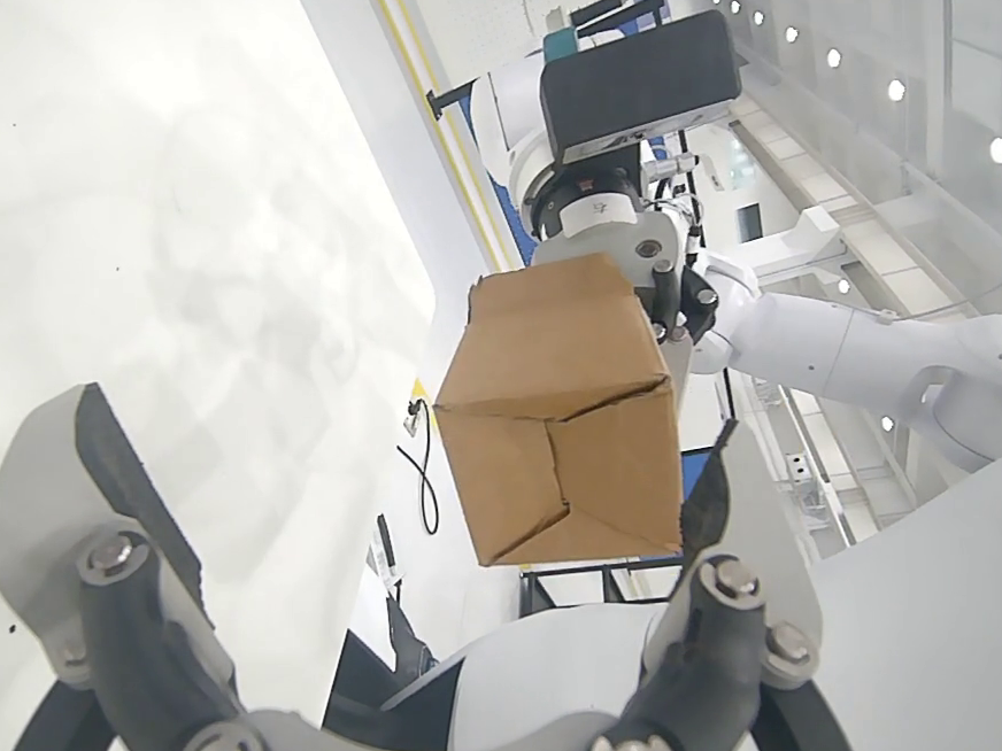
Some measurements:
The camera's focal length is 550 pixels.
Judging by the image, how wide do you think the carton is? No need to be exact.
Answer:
Just about 8 centimetres.
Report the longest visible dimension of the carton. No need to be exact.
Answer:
around 14 centimetres
